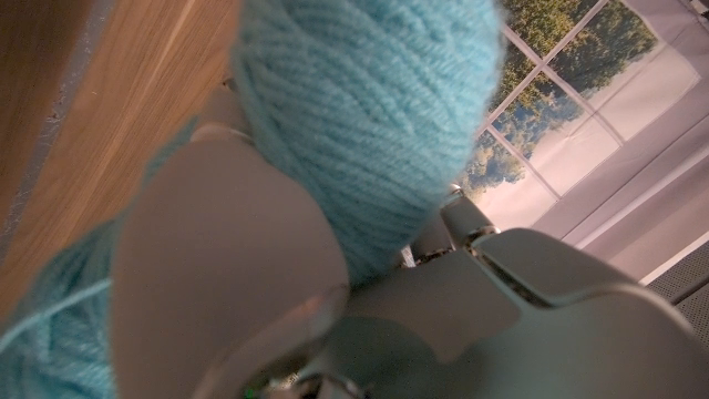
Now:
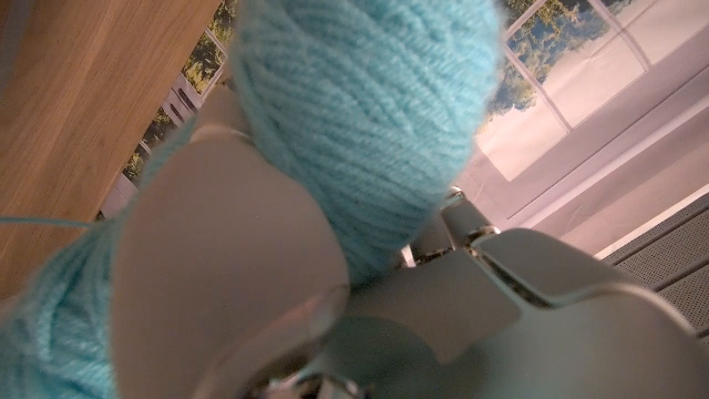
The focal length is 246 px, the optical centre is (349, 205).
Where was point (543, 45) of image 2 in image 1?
[526, 126]
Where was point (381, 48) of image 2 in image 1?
moved
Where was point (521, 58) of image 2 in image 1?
[507, 137]
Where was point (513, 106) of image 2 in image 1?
[504, 180]
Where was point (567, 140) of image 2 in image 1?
[558, 207]
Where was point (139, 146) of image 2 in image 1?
hidden
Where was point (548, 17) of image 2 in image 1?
[528, 101]
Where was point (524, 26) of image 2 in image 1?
[507, 109]
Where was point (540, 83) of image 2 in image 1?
[526, 159]
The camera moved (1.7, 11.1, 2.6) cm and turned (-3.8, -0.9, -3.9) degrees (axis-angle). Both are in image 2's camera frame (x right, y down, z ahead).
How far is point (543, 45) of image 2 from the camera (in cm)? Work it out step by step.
In image 1: (526, 126)
Lens distortion: small, but non-square pixels can throw off triangulation
Estimated depth: about 43.3 cm
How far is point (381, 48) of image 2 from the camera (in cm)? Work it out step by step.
In image 1: it moved, so can't triangulate
Estimated depth: about 6.7 cm
